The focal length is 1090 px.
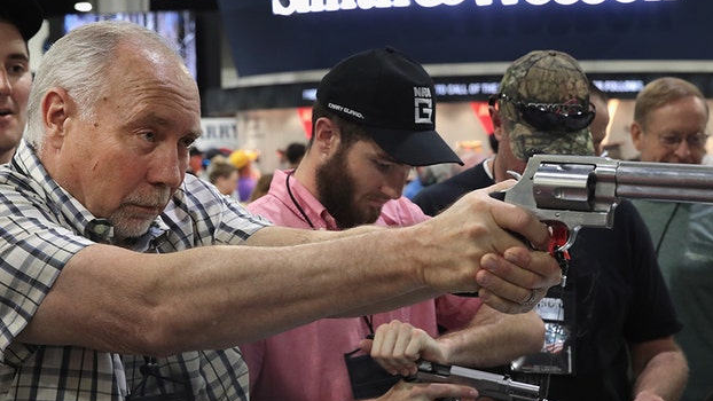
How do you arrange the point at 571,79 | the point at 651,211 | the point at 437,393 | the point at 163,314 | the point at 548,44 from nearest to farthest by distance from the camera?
1. the point at 163,314
2. the point at 437,393
3. the point at 571,79
4. the point at 651,211
5. the point at 548,44

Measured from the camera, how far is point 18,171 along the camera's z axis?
157cm

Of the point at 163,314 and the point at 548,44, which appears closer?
the point at 163,314

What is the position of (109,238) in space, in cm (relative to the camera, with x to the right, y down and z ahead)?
(-34, 5, 154)

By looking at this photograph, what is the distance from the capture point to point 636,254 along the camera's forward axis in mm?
2560

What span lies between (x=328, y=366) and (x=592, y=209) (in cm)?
95

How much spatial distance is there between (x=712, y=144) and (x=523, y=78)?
1103 cm

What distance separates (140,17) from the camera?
13.7 meters

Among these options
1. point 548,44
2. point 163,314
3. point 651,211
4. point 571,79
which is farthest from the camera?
point 548,44

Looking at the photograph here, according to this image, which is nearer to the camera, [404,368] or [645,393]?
[404,368]

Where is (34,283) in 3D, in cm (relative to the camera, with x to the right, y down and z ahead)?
(-40, 10, 138)

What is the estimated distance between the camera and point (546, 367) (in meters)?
2.30

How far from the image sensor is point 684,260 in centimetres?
315

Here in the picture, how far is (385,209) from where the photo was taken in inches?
93.4

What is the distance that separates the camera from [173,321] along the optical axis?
4.44 ft

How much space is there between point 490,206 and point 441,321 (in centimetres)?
119

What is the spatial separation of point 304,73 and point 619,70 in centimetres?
381

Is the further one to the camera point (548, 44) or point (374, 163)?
point (548, 44)

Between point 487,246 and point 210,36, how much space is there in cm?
2185

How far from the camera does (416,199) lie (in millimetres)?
2774

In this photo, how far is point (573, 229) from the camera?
126cm

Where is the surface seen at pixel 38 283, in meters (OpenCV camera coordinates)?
(-0.39, 0.10, 1.38)

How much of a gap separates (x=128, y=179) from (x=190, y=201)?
251mm
